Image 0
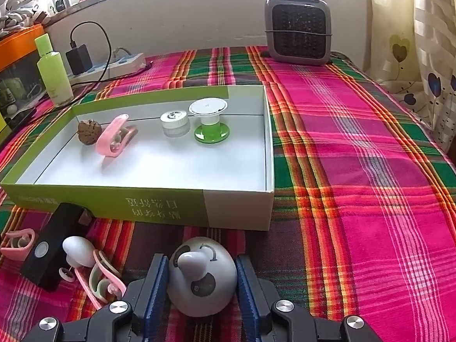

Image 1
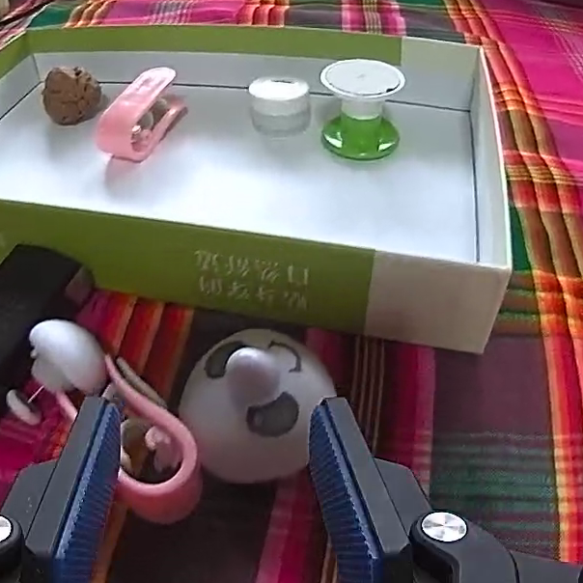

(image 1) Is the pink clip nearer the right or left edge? Left
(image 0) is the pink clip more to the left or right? Left
